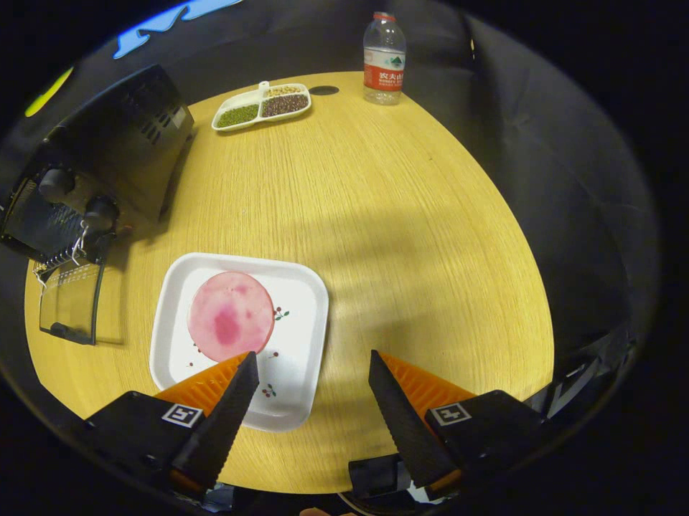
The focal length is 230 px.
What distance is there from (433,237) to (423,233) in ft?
0.035

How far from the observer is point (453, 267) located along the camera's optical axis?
0.630 feet

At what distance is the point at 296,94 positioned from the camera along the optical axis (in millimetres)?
303

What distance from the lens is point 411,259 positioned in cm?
19.5

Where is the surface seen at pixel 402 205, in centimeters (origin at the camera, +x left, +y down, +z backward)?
(-5.8, -5.9, -21.7)

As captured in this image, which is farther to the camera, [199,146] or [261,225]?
[199,146]

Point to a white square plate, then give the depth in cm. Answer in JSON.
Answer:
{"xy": [297, 358], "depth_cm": 16.0}

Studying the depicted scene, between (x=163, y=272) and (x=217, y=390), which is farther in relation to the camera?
(x=163, y=272)

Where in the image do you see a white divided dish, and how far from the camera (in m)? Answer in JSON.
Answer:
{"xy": [261, 107], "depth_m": 0.278}

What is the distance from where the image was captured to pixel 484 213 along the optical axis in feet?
0.717

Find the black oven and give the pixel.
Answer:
(118,150)

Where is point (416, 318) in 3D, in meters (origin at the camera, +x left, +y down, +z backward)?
(-0.059, 0.055, -0.174)

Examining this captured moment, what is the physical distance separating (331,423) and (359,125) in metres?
0.389

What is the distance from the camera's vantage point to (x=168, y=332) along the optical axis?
0.158 meters

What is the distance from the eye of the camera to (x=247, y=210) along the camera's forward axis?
21.2cm

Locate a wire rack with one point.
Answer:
[60, 256]

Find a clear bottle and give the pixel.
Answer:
[384,59]

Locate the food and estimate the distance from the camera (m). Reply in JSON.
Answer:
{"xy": [230, 316], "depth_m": 0.168}

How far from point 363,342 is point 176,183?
1.023 feet

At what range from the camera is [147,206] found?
0.572 ft

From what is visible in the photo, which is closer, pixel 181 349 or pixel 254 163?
pixel 181 349

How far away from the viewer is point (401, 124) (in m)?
0.281

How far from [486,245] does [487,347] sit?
0.369ft
